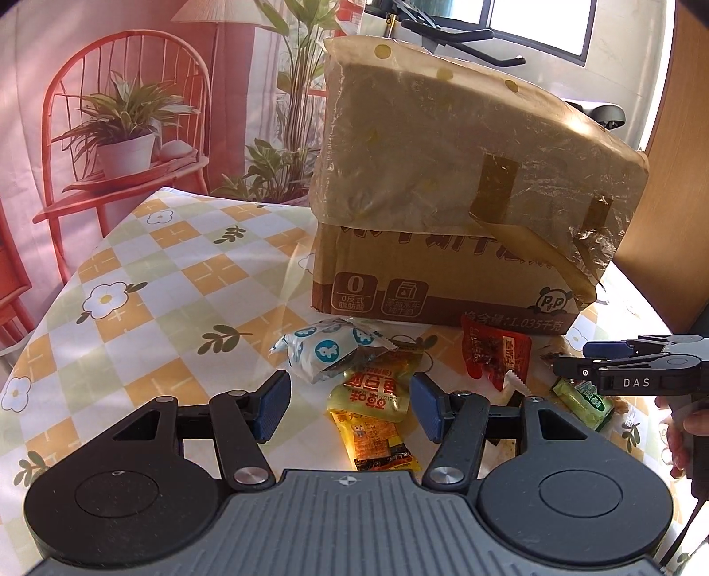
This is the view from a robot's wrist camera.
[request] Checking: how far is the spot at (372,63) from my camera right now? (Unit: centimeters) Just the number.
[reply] 16.7
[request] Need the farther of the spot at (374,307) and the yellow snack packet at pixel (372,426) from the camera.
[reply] spot at (374,307)
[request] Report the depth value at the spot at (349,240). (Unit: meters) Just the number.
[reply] 0.252
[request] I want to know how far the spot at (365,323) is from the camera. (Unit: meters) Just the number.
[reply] 0.304
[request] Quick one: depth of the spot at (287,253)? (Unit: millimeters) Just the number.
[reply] 376
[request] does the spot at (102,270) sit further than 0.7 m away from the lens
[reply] No.
